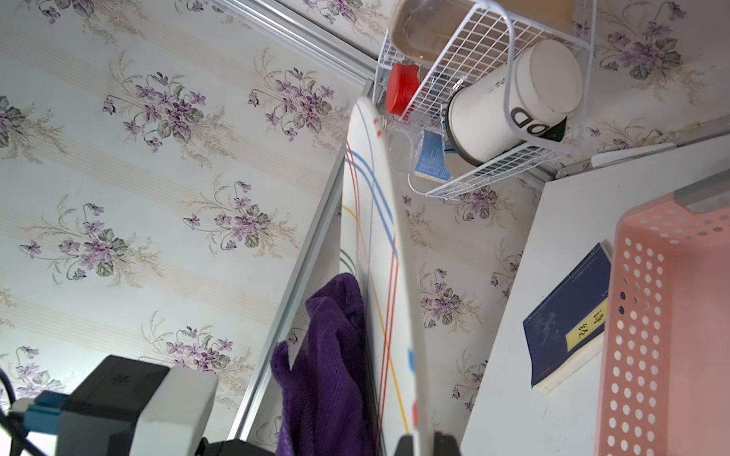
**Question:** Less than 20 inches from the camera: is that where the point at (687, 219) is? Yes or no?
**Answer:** Yes.

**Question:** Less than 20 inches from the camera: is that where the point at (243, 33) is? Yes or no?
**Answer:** No.

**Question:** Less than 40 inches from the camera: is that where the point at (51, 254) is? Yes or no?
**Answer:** Yes.

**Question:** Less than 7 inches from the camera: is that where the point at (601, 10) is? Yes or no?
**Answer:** No.

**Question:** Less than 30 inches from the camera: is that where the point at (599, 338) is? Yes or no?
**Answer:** Yes.

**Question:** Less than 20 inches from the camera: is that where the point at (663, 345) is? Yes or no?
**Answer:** Yes.

